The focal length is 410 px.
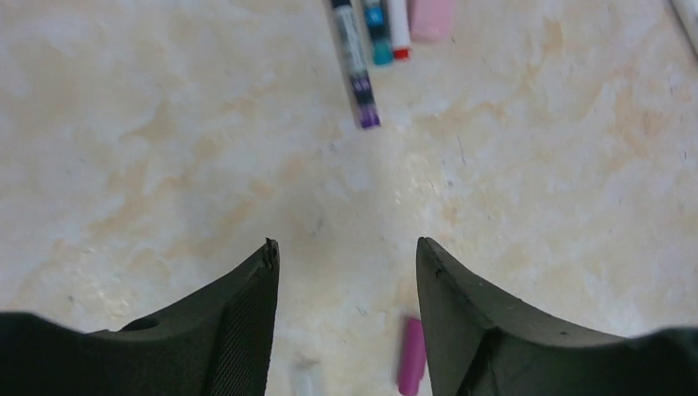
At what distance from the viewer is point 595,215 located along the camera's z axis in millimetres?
241

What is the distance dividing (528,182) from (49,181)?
9.54 inches

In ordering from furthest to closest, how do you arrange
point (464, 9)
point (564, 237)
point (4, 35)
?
1. point (564, 237)
2. point (464, 9)
3. point (4, 35)

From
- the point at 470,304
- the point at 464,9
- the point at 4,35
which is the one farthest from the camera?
the point at 464,9

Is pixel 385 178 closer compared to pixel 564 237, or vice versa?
pixel 385 178

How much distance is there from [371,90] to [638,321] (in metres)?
0.223

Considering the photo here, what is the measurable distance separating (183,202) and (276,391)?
109mm

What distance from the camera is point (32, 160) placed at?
182mm

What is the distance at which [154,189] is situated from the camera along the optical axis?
0.193 meters

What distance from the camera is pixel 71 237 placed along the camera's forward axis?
0.619 feet

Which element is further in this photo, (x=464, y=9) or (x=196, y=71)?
(x=464, y=9)

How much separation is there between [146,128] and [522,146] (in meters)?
0.196

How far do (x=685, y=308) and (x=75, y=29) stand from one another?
37.9 centimetres

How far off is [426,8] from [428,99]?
44mm

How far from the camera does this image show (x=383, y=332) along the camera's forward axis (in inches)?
8.77

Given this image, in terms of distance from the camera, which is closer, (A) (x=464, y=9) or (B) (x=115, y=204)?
(B) (x=115, y=204)

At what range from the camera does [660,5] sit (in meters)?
0.236

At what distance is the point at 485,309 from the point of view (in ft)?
0.280

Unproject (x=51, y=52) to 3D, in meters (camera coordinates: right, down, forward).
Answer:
(-0.132, -0.064, 0.180)

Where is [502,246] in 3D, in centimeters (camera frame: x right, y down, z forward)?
(8.7, 2.8, 23.2)

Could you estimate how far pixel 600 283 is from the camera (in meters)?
0.247

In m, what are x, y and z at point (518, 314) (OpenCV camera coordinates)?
(0.034, 0.023, 0.082)

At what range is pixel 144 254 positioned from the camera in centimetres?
19.5
